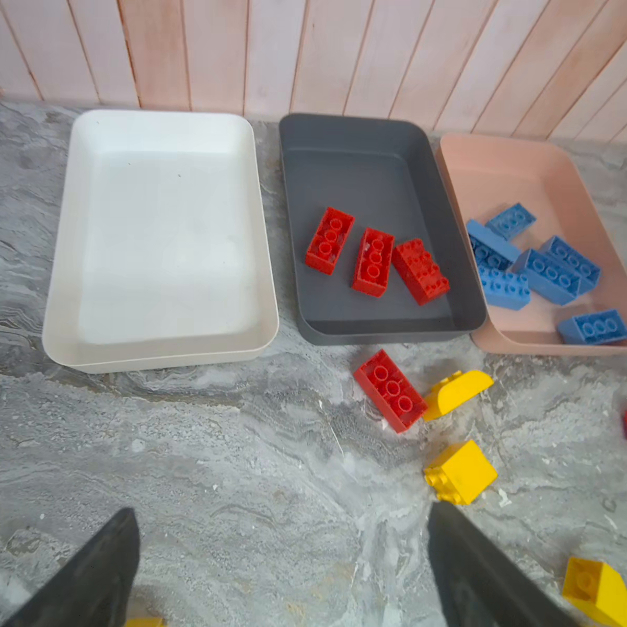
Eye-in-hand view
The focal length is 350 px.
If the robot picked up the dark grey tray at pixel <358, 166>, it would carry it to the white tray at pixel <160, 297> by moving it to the left in the frame.
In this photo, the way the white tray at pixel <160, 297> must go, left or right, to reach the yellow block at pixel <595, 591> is right.
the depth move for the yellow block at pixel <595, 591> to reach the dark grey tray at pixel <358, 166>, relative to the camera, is farther
